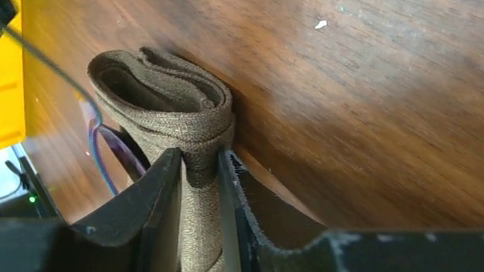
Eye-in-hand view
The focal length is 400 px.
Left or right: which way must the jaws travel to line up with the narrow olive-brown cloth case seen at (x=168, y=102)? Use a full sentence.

For alignment with the narrow olive-brown cloth case, the direction of travel is left.

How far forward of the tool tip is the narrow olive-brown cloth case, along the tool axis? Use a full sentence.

Measured along the approach axis, the fingertips are short of the narrow olive-brown cloth case by 0.027 m.

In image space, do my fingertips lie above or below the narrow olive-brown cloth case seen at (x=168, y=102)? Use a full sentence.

The fingertips appear below the narrow olive-brown cloth case seen at (x=168, y=102) in the image.

